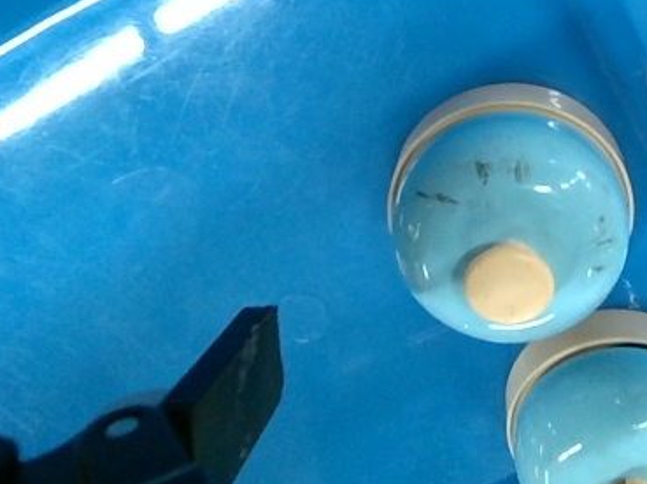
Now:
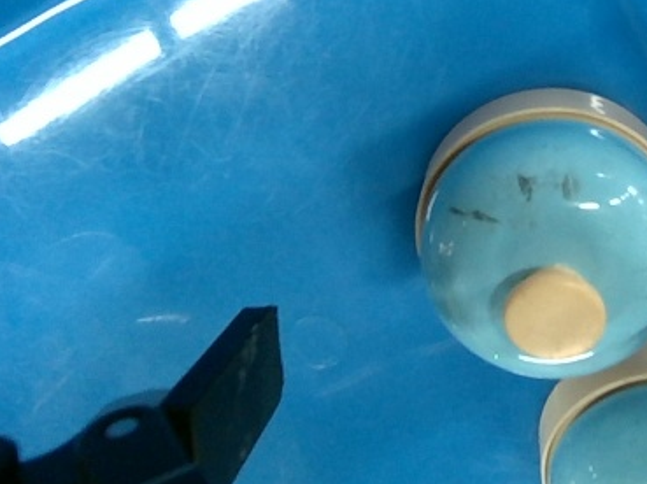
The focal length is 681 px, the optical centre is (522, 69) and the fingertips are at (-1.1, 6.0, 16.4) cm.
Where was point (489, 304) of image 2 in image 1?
[452, 277]
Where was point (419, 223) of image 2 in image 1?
[391, 206]
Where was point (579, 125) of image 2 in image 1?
[530, 116]
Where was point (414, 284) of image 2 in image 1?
[389, 260]
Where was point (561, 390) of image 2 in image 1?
[525, 355]
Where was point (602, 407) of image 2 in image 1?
[560, 370]
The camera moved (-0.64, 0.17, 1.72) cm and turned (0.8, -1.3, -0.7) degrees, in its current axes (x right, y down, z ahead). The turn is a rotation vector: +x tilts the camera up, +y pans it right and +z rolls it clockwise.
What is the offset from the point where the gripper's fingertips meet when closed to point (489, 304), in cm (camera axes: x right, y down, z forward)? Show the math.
Match in image 1: (452, 277)
Lens distortion: small
Corrected for the turn = (452, 277) rotated by (-0.8, 1.3, 0.7) degrees = (465, 286)
Parallax in x = 465 - 489 = -24 px
Pixels from centre = 465 - 522 = -57 px
Depth = (focal length × move right - pixels from centre × move ahead) / parallax = (681 × (-0.64) - (-57) × 1.72) / (-24) = (-435.84 - (-98.04)) / (-24) = -337.8 / (-24) = 14.1 cm
Right of the camera = (x - centre x) × depth / focal length = (489 - 522) × 14.1 / 681 = -0.7 cm
Down from the camera = (y - centre y) × depth / focal length = (304 - 69) × 14.1 / 681 = 4.9 cm
From the fingertips = (right, down, depth) - fingertips = (-0.7, 4.9, 14.1) - (-1.1, 6.0, 16.4) = (0.4, -1.1, -2.3) cm
Between the fingers? maybe
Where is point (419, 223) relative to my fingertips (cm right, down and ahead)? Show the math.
Match in image 1: (391, 206)
Lens distortion: small
Corrected for the turn = (391, 206) rotated by (-0.8, 1.3, 0.7) degrees = (405, 214)
Parallax in x = 405 - 419 = -14 px
Pixels from centre = 405 - 522 = -117 px
Depth = (focal length × move right - pixels from centre × move ahead) / parallax = (681 × (-0.64) - (-117) × 1.72) / (-14) = (-435.84 - (-201.24)) / (-14) = -234.6 / (-14) = 16.8 cm
Right of the camera = (x - centre x) × depth / focal length = (419 - 522) × 16.8 / 681 = -2.5 cm
Down from the camera = (y - centre y) × depth / focal length = (223 - 69) × 16.8 / 681 = 3.8 cm
From the fingertips = (right, down, depth) - fingertips = (-2.5, 3.8, 16.8) - (-1.1, 6.0, 16.4) = (-1.4, -2.2, 0.4) cm
Between the fingers? no
